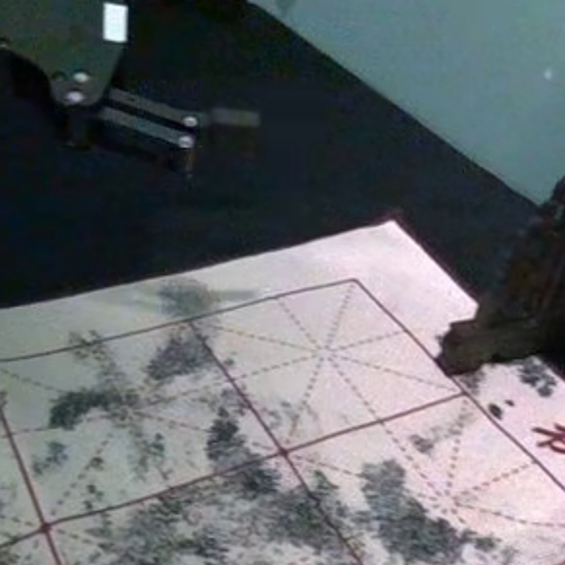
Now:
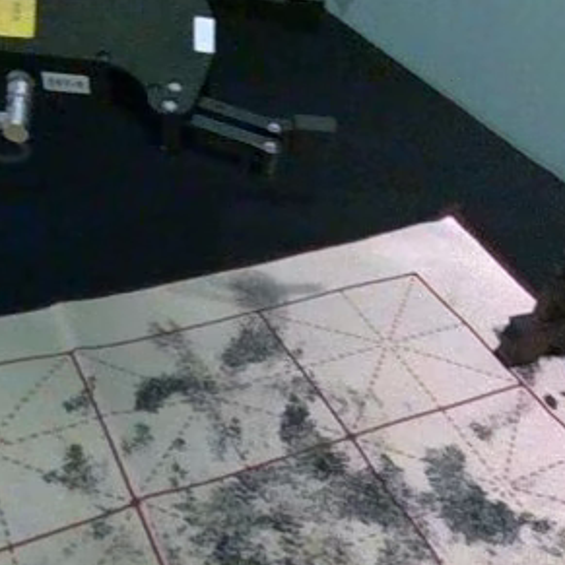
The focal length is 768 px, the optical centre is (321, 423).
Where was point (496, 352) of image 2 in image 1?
[437, 360]
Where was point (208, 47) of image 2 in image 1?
[119, 36]
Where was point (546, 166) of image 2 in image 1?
[490, 169]
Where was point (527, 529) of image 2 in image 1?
[469, 547]
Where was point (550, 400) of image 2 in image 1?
[495, 410]
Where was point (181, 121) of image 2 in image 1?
[89, 114]
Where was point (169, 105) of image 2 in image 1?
[75, 97]
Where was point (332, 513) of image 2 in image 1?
[262, 536]
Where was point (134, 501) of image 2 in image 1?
[44, 527]
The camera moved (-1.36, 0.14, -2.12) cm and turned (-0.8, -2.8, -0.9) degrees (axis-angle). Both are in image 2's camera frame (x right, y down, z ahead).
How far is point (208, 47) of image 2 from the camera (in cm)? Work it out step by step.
Same point in image 1: (119, 36)
Lens distortion: small
Without the rotation = (119, 36) rotated by (0.8, 2.8, 0.9) degrees = (163, 24)
Disparity in x = 163 - 208 = -45 px
Pixels from centre = 163 - 321 = -158 px
Depth = (focal length * move right - pixels from centre * move ahead) / disparity = (768 * (-1.36) - (-158) * (-2.12)) / (-45) = (-1044.48 - 334.96) / (-45) = -1379.44 / (-45) = 30.7 cm
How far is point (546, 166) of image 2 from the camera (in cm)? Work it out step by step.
Same point in image 1: (490, 169)
Lens distortion: small
Without the rotation = (490, 169) rotated by (0.8, 2.8, 0.9) degrees = (535, 157)
Disparity in x = 535 - 546 = -11 px
Pixels from centre = 535 - 321 = 214 px
Depth = (focal length * move right - pixels from centre * move ahead) / disparity = (768 * (-1.36) - 214 * (-2.12)) / (-11) = (-1044.48 - (-453.68)) / (-11) = -590.8 / (-11) = 53.7 cm
